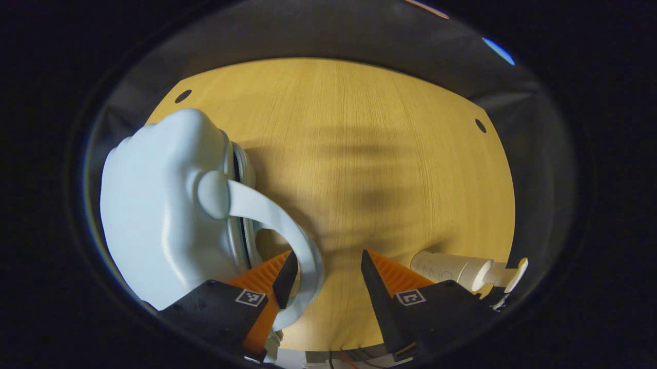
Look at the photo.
### With the point at (292, 279) as zero, what's the depth of the point at (394, 257) in inches?
about 3.2in

### Camera-to-point at (450, 209) range in inches?
about 8.6in

### How far away does the point at (463, 218) sit from the point where this was shot in inches?
about 8.5in

### I need to know if the point at (404, 178) is closer than 4in to the camera.
no

### Give the depth of the point at (365, 228) relative to the camera. Measure in inches.
about 8.1in

